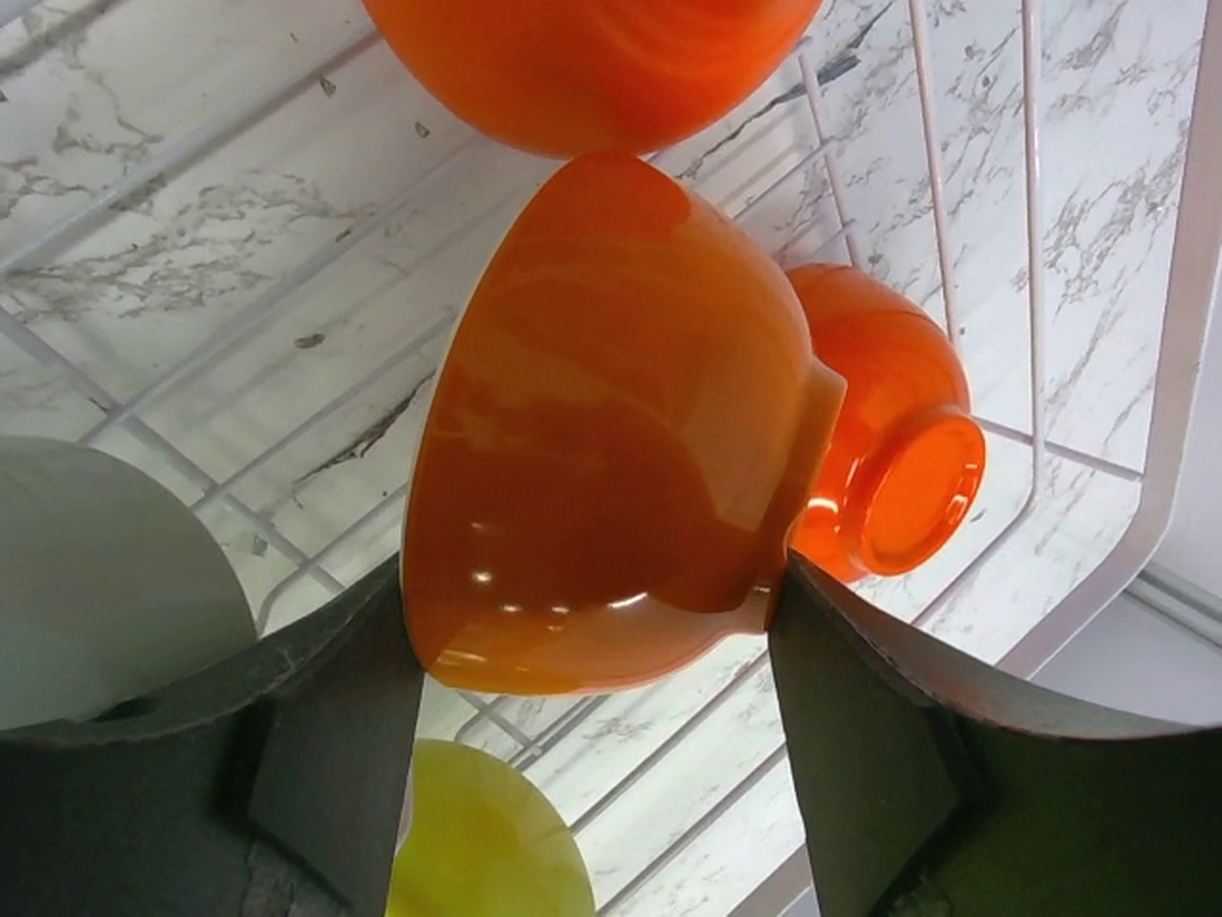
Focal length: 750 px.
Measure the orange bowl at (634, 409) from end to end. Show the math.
Actual span ≈ 9.1 cm
Edges: (537, 692), (703, 204)
Span in the image = √((703 − 537)² + (692 − 204)²) = 515 px
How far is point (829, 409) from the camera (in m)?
0.14
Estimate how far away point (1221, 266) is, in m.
0.18
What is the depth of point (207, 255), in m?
0.17
